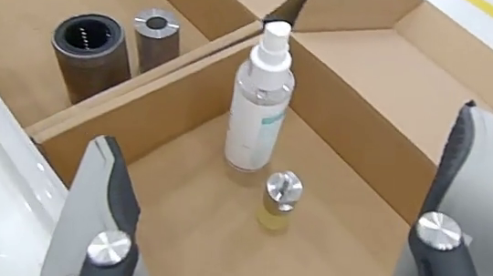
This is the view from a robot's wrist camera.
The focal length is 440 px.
- Is the white spray bottle seen at (261, 102) over 0.06 m wide?
- No
- Toward the white spray bottle seen at (261, 102) in the image: is the small capped vial seen at (279, 201) moved up or down?
- Up
